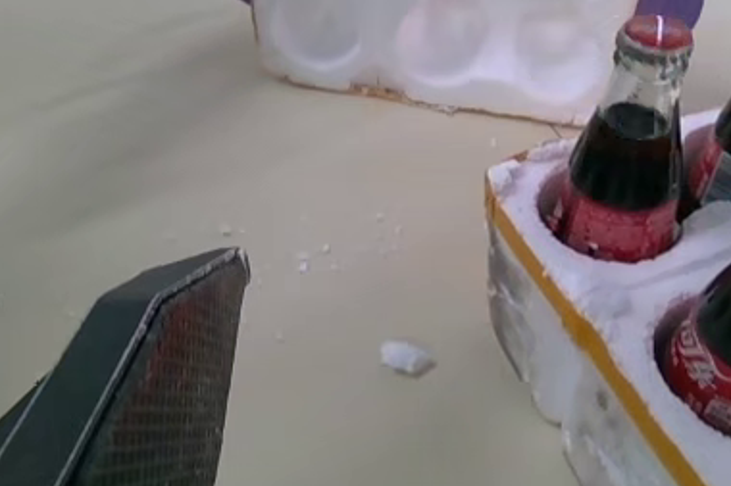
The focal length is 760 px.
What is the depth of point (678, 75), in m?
0.290
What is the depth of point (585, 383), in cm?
30.1
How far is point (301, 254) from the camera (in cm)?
45.9
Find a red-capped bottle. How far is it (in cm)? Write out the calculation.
Location: (610, 206)
Edges: (606, 260), (623, 25)
Size in the image = sqrt((623 - 606)^2 + (260 - 25)^2) = 236 px
Real size ≈ 9.8 cm
Depth = focal length * real size / size in the image = 760 * 9.8 / 236 = 31.6 cm
